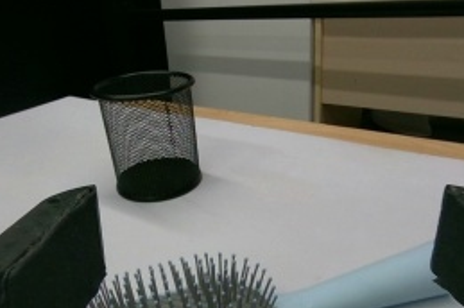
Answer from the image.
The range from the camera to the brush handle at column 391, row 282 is 0.210 meters.
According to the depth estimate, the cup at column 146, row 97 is 0.302 meters from the camera.
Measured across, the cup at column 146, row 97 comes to 0.074 meters.
